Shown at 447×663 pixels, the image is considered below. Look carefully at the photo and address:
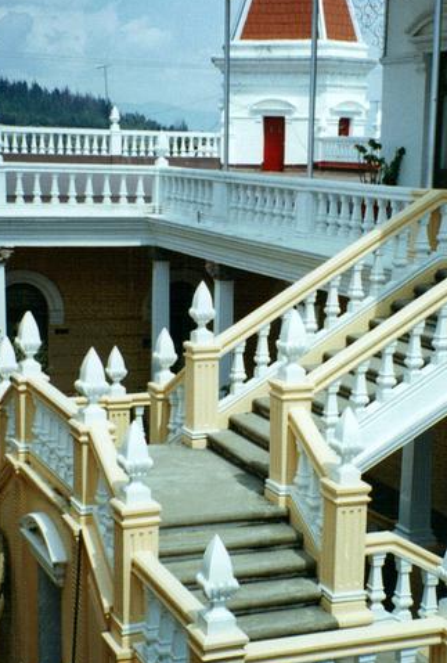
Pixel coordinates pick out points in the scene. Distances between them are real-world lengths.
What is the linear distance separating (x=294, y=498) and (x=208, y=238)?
9170 mm

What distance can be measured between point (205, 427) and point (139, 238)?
10.3 meters

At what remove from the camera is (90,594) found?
9.20 meters

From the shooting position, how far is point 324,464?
346 inches

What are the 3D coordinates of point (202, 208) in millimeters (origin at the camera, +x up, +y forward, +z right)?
(1931, 18908, -323)

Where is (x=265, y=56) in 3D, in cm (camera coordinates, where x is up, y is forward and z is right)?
(618, 2718, 94)

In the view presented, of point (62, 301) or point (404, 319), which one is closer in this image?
point (404, 319)

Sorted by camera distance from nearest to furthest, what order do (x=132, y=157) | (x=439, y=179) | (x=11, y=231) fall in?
1. (x=439, y=179)
2. (x=11, y=231)
3. (x=132, y=157)

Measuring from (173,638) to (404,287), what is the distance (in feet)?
19.0

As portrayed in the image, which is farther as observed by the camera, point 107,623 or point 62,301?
point 62,301

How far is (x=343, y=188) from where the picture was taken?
14.0 meters

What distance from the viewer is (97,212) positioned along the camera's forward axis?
68.0 feet

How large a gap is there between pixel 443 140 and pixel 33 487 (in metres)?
8.07

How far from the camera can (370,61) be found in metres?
27.4

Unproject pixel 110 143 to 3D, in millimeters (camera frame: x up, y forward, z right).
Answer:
(3699, 23840, -2229)

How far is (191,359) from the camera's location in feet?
36.2

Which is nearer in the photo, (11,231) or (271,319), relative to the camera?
(271,319)

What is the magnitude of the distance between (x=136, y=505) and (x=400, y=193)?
18.5 ft

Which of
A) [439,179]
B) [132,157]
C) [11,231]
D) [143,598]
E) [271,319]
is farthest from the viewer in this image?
[132,157]

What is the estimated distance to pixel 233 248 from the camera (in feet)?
56.0

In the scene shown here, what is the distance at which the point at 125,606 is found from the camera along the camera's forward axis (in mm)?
8298

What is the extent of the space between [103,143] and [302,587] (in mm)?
16401

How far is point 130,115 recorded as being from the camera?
23.8m
